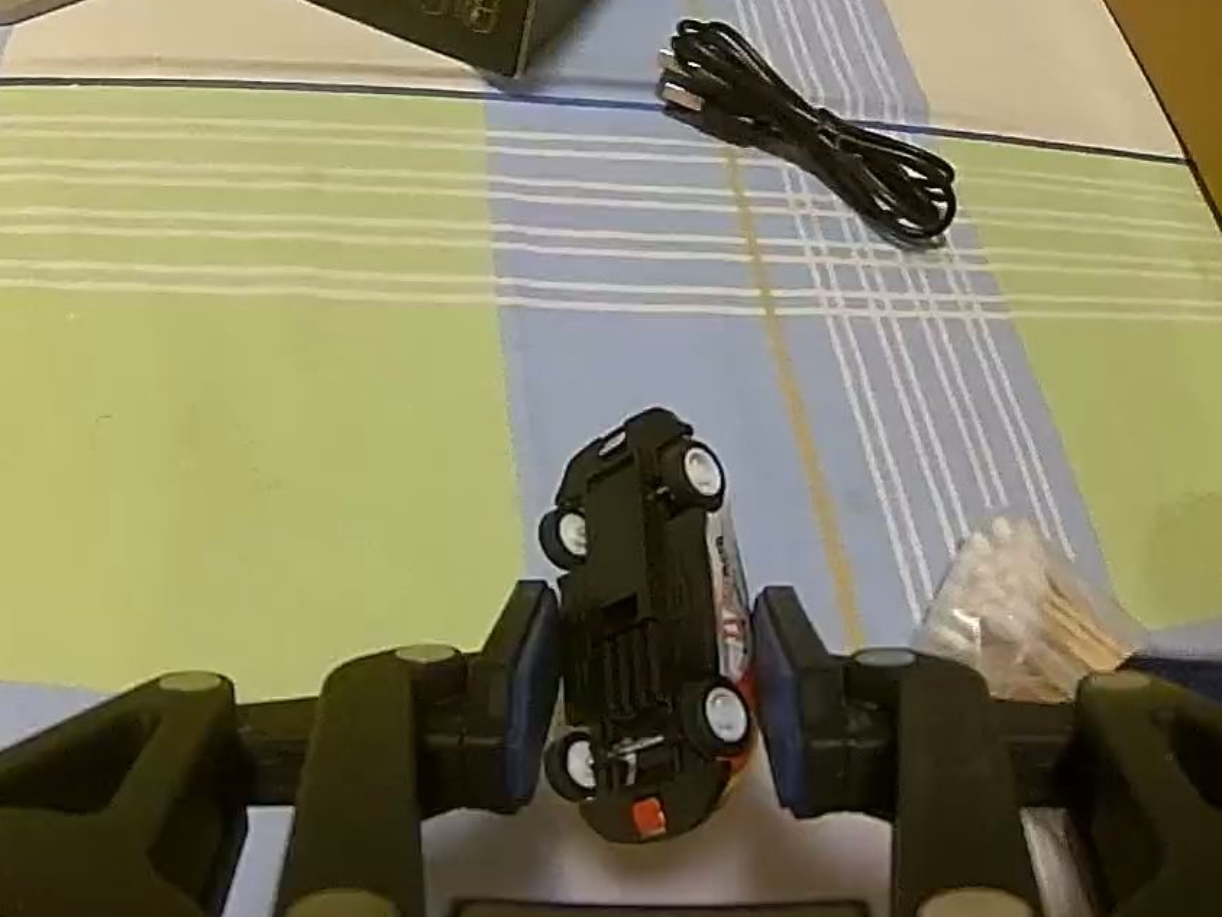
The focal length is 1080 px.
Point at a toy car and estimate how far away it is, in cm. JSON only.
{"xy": [653, 739], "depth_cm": 13.7}
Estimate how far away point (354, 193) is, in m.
0.269
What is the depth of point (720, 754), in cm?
13.3
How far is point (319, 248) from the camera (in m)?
0.257
